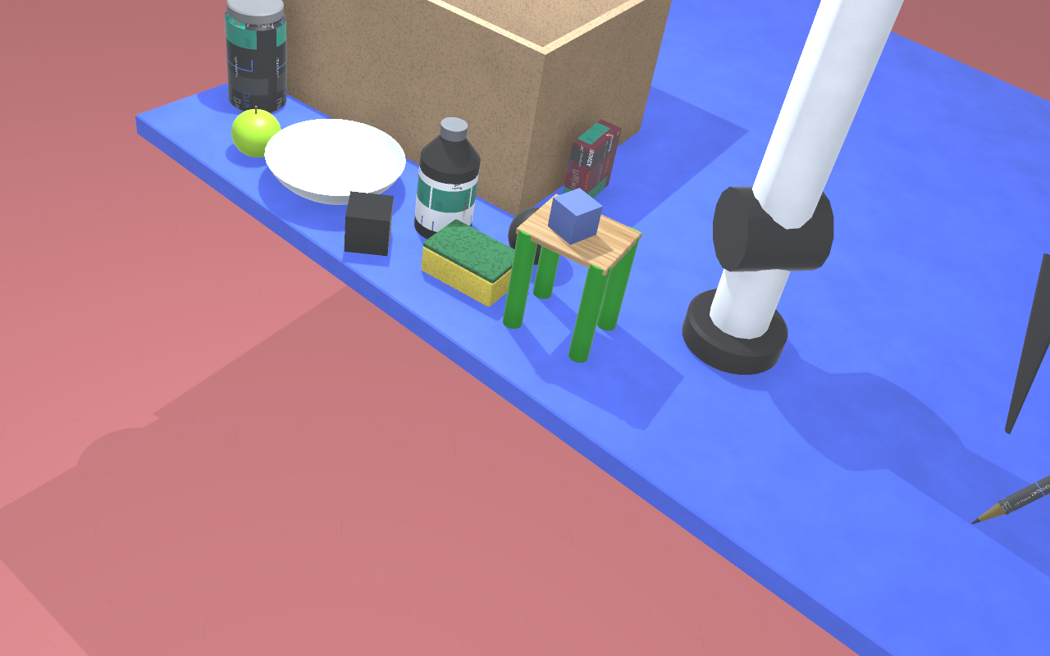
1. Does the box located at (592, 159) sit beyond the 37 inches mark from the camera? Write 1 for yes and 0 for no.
1
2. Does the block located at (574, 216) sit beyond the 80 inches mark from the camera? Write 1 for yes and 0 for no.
0
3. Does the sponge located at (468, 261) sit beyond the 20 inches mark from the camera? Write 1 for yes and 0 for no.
1
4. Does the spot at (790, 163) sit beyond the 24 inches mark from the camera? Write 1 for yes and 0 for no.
1
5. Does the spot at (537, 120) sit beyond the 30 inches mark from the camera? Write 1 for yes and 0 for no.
1
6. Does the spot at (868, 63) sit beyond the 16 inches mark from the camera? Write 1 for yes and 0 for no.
1
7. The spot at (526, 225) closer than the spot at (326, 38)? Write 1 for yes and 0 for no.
1
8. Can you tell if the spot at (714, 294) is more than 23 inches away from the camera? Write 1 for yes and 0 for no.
1
